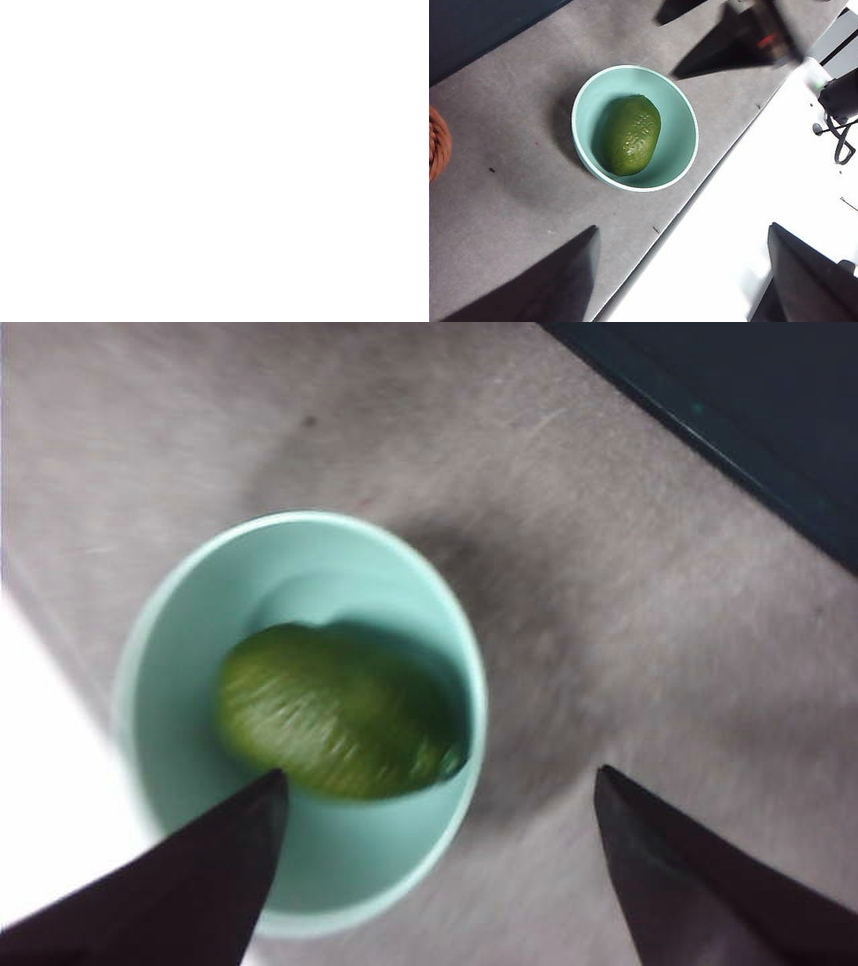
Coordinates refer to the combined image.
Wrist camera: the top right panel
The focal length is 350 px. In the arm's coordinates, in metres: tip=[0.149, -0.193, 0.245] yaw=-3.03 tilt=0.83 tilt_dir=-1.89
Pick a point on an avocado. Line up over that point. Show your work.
Avocado: pixel (631, 133)
Spot straight below the gripper: (579, 269)
Gap right in the picture ≈ 0.025 m
Gap up in the picture ≈ 0.114 m
Picture right, in the arm's axes = (cos(yaw), sin(yaw)) = (cos(-3.03), sin(-3.03)) = (-0.994, -0.111)
Picture up, in the arm's axes = (-sin(yaw), cos(yaw)) = (0.111, -0.994)
Move = gap right · picture right + gap up · picture up = 0.025 · (-0.994, -0.111) + 0.114 · (0.111, -0.994) = (-0.012, -0.116) m
Goal = tip + move = (0.149, -0.193) + (-0.012, -0.116) = (0.137, -0.309) m
Length of the move = √((-0.012)² + (-0.116)²) = 0.117 m
Lined up already (within 0.02 m)? 0.117 ≥ 0.02, so no
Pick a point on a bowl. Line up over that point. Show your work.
Bowl: pixel (687, 128)
Spot straight below the gripper: (579, 269)
Gap right in the picture ≈ 0.084 m
Gap up in the picture ≈ 0.131 m
Picture right, in the arm's axes = (cos(yaw), sin(yaw)) = (cos(-3.03), sin(-3.03)) = (-0.994, -0.111)
Picture up, in the arm's axes = (-sin(yaw), cos(yaw)) = (0.111, -0.994)
Move = gap right · picture right + gap up · picture up = 0.084 · (-0.994, -0.111) + 0.131 · (0.111, -0.994) = (-0.069, -0.140) m
Goal = tip + move = (0.149, -0.193) + (-0.069, -0.140) = (0.080, -0.333) m
Length of the move = √((-0.069)² + (-0.140)²) = 0.156 m
Lined up already (within 0.02 m)? 0.156 ≥ 0.02, so no
